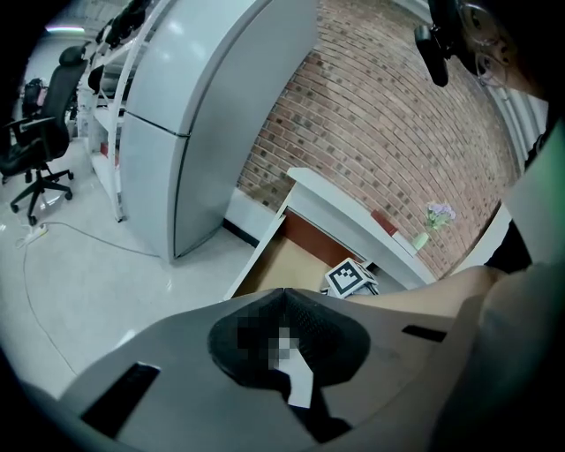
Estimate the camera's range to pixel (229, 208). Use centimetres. Around 106.5 centimetres
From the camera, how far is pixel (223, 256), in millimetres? Around 910 millimetres
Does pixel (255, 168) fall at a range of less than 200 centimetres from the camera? Yes
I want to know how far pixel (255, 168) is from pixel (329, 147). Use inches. Around 21.1 inches
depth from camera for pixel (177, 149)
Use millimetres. Around 330 millimetres
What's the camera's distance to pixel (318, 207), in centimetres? Around 34.7 centimetres
